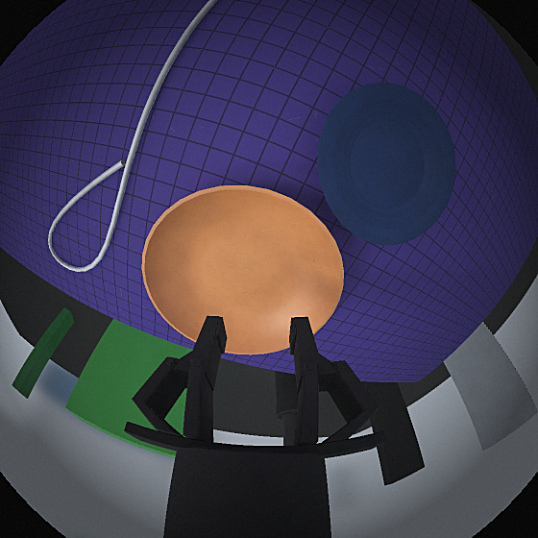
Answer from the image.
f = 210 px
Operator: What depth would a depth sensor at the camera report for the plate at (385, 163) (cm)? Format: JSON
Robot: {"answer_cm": 14.7}
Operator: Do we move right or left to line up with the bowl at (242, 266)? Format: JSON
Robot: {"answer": "left"}
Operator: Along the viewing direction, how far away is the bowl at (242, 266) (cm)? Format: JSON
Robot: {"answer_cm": 20.1}
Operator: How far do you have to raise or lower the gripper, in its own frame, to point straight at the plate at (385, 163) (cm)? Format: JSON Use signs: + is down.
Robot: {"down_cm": -10.4}
